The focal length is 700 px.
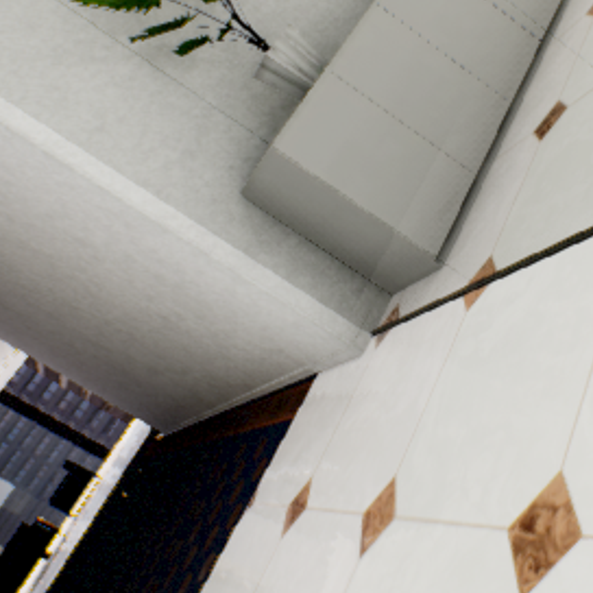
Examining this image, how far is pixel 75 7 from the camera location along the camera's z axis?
2.98m

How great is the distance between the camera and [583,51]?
2.54m

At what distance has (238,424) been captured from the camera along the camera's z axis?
475 centimetres

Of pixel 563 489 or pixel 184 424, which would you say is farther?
pixel 184 424

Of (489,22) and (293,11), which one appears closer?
(489,22)

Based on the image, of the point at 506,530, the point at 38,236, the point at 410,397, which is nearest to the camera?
the point at 506,530

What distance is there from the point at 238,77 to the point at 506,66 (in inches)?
48.2

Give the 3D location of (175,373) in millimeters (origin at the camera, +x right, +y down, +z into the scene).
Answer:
(-821, 505, 5398)

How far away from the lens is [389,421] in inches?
89.6

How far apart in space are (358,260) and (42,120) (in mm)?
1366

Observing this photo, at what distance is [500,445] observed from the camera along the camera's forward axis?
155 centimetres

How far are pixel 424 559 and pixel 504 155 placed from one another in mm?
1694

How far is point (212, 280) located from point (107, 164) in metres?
0.66

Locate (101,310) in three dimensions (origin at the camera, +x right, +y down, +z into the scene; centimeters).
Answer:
(-120, 4, 479)

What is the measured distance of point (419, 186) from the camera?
2675 mm

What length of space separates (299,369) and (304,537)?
135 cm

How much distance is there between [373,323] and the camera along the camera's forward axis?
3047 millimetres

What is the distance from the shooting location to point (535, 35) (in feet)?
9.98

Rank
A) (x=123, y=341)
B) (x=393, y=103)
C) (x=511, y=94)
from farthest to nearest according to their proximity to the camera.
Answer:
(x=123, y=341) > (x=511, y=94) > (x=393, y=103)

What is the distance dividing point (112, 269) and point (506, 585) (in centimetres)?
293

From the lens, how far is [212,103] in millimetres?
3066

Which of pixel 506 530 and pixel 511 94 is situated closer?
pixel 506 530

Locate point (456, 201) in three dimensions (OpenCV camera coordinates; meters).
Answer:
(0.65, -0.38, 2.71)
